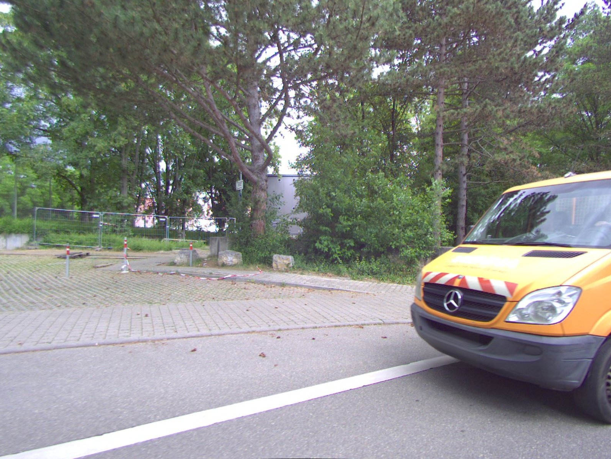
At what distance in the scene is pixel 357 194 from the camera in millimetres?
13265

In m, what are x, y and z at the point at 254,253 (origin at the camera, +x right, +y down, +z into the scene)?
(-1.86, 0.84, 13.57)

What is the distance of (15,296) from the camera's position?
25.1 ft

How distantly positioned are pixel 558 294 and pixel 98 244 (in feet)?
70.9

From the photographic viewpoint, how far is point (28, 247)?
18.9m

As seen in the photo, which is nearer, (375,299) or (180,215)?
(375,299)

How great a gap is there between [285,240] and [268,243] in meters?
1.35

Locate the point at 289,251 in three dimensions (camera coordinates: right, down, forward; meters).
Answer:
(-0.60, 0.78, 14.03)

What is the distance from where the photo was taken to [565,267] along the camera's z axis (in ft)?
11.0

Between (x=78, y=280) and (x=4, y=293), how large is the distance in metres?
1.74

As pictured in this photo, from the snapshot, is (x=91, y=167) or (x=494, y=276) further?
(x=91, y=167)

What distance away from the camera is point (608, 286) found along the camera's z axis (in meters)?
3.17

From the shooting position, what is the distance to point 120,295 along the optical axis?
8.01m

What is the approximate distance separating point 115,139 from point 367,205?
46.3ft

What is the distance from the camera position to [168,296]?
26.3ft

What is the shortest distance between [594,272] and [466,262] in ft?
4.13

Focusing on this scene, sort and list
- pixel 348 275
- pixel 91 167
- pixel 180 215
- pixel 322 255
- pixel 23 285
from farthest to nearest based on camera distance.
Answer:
pixel 180 215 > pixel 91 167 > pixel 322 255 > pixel 348 275 > pixel 23 285

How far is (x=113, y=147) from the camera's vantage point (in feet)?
72.7

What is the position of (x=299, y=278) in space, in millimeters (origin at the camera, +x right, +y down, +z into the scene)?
(-175, 1306, 10472)

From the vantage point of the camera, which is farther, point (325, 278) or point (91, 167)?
point (91, 167)

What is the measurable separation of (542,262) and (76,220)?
27.1 metres

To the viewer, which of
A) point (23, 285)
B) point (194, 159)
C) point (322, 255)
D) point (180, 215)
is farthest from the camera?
point (194, 159)

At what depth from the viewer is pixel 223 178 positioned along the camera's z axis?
122 feet
